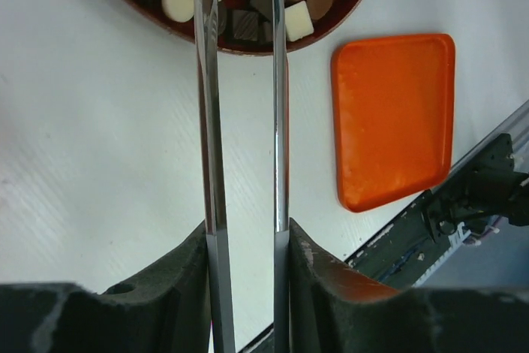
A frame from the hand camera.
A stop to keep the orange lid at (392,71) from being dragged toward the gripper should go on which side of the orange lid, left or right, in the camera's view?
left
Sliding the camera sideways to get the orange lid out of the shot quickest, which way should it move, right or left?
left
